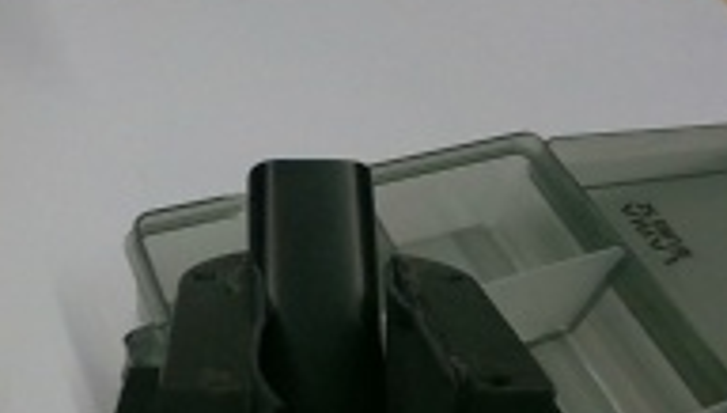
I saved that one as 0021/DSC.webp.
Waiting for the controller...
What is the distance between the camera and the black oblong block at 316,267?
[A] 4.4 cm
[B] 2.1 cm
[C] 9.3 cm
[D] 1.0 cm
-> [C]
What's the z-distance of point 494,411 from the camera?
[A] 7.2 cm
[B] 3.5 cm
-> [A]
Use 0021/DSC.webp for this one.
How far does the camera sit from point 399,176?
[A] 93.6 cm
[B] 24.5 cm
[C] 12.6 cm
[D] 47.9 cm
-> [B]
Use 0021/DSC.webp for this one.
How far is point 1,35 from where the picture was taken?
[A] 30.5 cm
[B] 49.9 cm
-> [A]
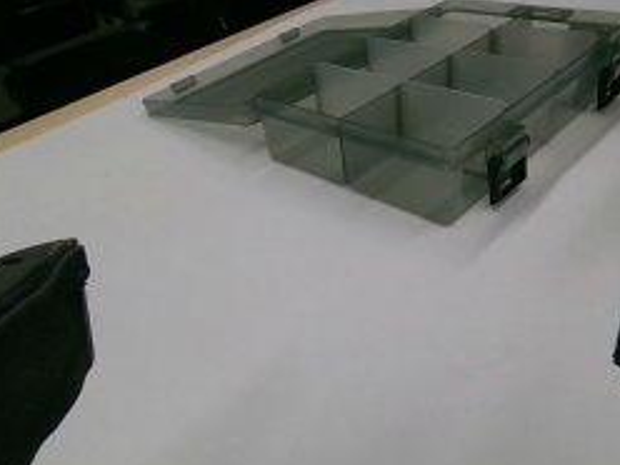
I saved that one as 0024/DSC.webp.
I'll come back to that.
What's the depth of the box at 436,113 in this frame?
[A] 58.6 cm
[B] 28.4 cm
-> [B]
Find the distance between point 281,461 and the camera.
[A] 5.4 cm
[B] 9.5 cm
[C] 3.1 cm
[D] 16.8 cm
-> [D]
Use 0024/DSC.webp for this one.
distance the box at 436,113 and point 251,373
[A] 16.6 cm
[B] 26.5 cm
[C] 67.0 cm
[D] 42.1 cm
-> [A]
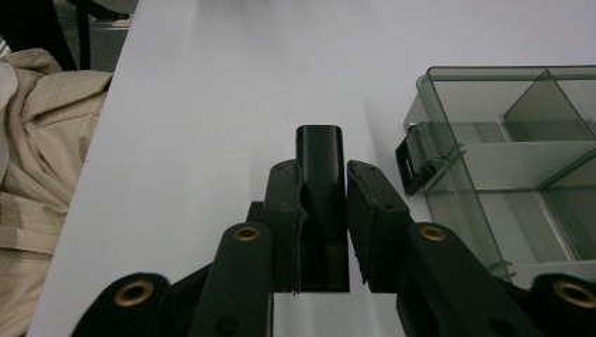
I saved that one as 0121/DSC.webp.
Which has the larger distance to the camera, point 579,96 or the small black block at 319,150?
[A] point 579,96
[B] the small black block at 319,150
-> [A]
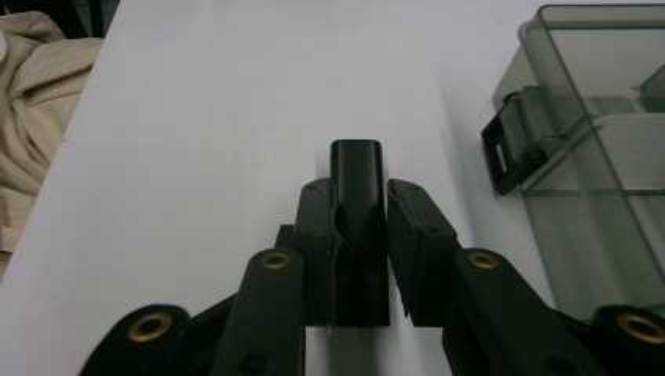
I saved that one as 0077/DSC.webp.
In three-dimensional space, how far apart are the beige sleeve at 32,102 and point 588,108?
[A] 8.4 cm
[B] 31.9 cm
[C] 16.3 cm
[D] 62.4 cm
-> [B]
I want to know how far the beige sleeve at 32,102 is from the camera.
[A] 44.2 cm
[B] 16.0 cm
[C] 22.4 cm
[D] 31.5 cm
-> [C]
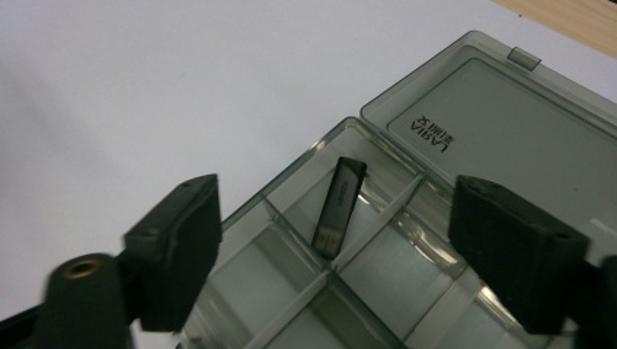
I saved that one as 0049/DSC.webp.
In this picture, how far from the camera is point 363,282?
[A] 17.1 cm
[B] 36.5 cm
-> [A]
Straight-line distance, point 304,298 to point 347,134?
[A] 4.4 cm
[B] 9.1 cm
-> [B]
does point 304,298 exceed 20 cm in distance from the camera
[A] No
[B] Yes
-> [A]
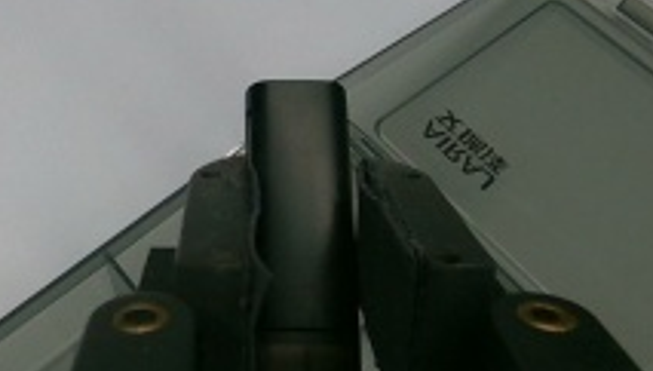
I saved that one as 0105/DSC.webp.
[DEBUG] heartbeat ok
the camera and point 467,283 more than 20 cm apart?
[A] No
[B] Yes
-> [A]
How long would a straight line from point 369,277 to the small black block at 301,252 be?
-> 0.9 cm
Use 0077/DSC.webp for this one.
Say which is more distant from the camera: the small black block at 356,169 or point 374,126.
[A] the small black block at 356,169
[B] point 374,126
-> [B]
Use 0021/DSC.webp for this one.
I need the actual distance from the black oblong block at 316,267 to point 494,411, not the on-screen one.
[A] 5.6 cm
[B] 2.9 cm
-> [B]
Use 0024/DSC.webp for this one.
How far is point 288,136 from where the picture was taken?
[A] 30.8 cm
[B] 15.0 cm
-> [A]
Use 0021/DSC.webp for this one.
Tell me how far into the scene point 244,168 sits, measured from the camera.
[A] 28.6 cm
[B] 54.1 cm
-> [A]
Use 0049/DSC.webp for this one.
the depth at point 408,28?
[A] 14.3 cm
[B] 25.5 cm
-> [B]
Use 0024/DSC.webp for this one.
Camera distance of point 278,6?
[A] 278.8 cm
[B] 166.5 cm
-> [B]
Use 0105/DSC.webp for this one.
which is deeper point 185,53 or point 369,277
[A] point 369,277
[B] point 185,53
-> [B]
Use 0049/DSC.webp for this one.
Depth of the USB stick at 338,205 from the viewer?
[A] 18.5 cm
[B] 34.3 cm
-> [A]
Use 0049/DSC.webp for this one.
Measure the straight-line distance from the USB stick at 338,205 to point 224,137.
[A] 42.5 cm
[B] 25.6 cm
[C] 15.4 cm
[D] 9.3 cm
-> [D]
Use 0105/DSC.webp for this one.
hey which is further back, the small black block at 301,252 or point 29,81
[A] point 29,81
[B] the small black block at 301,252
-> [A]
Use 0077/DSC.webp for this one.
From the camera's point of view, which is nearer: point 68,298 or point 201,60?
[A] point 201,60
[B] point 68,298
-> [B]
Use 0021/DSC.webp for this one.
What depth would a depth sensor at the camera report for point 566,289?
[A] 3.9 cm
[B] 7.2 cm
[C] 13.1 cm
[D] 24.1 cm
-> [D]
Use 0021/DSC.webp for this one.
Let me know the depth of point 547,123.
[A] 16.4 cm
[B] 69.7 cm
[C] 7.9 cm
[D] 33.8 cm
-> [D]
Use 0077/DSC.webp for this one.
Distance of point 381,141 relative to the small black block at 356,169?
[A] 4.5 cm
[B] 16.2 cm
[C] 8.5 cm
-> [A]
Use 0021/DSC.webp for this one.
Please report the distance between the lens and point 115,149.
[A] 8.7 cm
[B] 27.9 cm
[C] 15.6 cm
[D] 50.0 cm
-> [B]
